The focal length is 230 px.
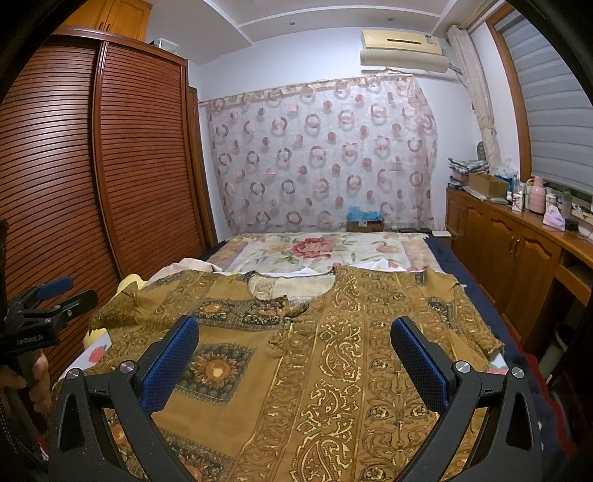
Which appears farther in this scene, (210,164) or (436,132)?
(210,164)

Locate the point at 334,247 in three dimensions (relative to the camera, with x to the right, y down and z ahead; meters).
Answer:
(0.214, -0.024, 1.327)

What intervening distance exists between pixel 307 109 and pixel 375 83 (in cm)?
71.0

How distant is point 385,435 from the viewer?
0.154m

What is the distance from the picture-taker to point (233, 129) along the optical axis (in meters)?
2.026

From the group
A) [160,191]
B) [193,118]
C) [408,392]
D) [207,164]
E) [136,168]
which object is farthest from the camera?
[207,164]

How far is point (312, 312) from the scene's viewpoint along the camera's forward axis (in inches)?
14.24

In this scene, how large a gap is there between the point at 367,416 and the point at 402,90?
2.336 meters

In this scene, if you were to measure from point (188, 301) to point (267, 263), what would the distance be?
2.680 feet

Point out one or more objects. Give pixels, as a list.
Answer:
- wooden cabinet (519,260)

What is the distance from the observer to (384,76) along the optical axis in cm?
154.6

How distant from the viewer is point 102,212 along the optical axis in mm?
703

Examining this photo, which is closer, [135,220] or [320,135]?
[135,220]

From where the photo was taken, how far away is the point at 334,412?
192 millimetres

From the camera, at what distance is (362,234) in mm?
1498

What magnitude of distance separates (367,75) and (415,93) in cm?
47.7

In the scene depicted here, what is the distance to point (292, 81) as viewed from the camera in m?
1.749

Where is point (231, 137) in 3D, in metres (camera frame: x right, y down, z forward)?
(-0.672, -1.168, 2.066)
